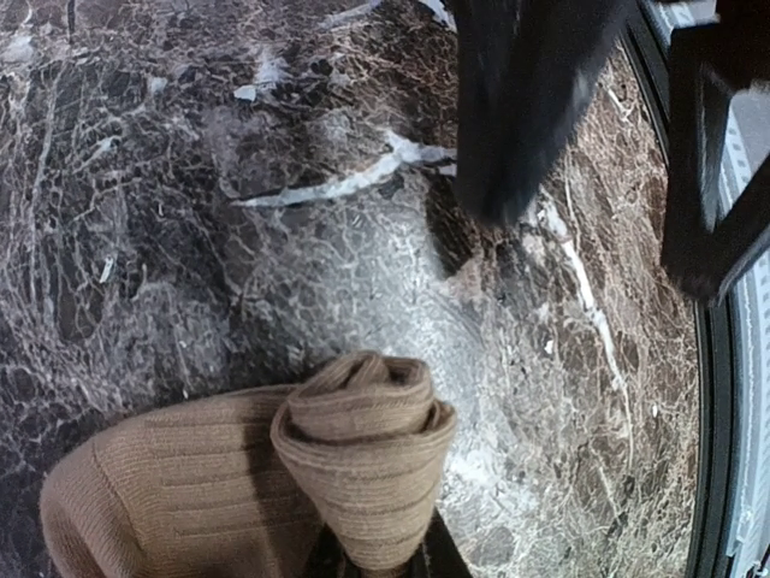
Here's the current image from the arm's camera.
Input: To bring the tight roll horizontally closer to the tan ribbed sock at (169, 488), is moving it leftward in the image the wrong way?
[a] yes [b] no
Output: [b] no
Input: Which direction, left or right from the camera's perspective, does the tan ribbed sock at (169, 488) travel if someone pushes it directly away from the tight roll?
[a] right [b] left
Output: [b] left
